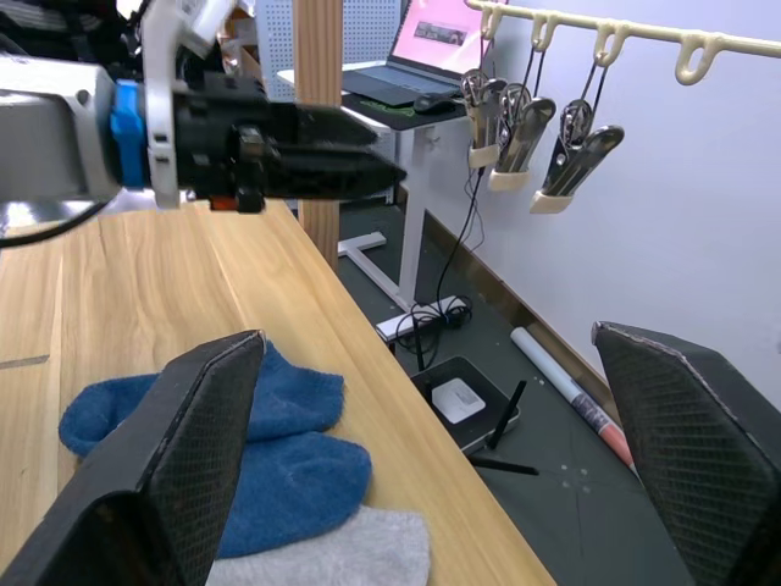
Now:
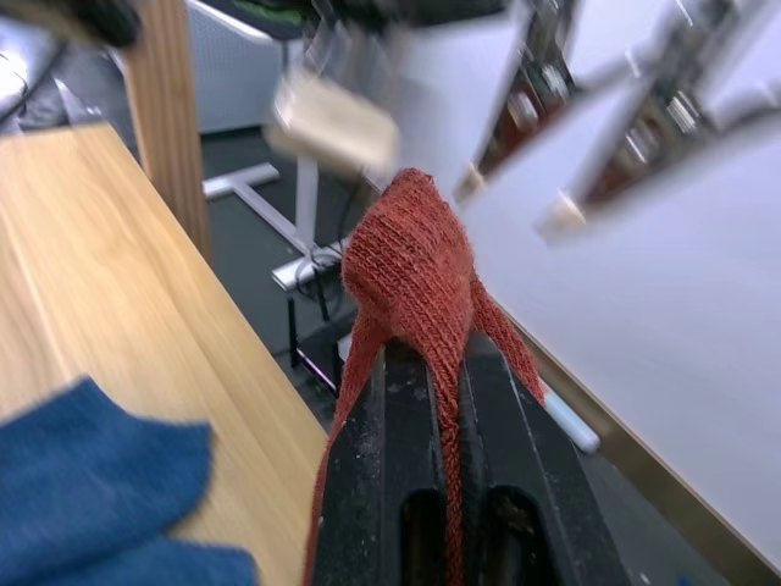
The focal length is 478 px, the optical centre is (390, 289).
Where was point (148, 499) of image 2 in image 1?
[305, 412]
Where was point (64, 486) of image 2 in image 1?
[258, 397]
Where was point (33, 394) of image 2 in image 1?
hidden
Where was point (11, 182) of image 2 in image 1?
[217, 227]
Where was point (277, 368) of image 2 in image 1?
[388, 352]
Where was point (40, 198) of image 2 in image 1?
[234, 238]
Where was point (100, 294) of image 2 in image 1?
[272, 298]
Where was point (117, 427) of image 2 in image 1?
[287, 370]
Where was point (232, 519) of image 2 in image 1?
[355, 432]
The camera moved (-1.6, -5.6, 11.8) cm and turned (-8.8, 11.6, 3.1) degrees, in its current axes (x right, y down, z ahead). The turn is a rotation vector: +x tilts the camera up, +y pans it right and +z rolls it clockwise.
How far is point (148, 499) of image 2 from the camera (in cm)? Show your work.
In image 1: (305, 412)
Lens distortion: small
With the camera's turn undone = (305, 412) rotated by (8.8, -11.6, -3.1) degrees = (209, 348)
Disparity in y = 348 - 499 = -151 px
Pixels from centre = 348 - 289 = 59 px
Depth = (focal length × move down - pixels from centre × move ahead) / disparity = (478 × (-5.6) - 59 × 11.8) / (-151) = (-2676.8 - 696.2) / (-151) = -3373 / (-151) = 22.3 cm
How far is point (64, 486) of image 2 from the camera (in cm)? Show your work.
In image 1: (258, 397)
Lens distortion: small
With the camera's turn undone = (258, 397) rotated by (8.8, -11.6, -3.1) degrees = (155, 337)
Disparity in y = 337 - 486 = -149 px
Pixels from centre = 337 - 289 = 48 px
Depth = (focal length × move down - pixels from centre × move ahead) / disparity = (478 × (-5.6) - 48 × 11.8) / (-149) = (-2676.8 - 566.4) / (-149) = -3243.2 / (-149) = 21.8 cm
